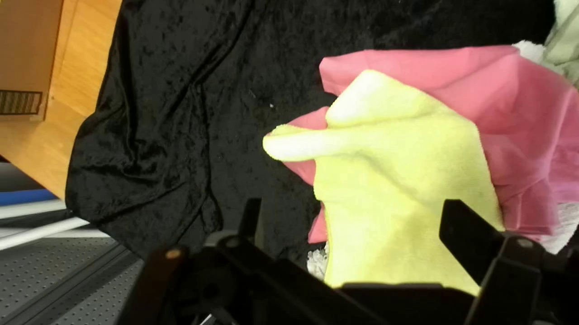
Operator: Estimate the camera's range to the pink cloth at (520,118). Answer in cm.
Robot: 24
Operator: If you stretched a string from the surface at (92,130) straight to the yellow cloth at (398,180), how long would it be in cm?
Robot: 45
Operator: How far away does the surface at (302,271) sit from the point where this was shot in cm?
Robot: 9
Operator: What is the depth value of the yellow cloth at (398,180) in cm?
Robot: 26
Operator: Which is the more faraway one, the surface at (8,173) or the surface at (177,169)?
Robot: surface at (8,173)
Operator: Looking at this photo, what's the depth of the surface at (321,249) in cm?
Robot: 41
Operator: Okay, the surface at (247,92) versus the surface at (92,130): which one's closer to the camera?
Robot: surface at (247,92)
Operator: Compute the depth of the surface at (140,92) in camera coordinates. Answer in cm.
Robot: 47
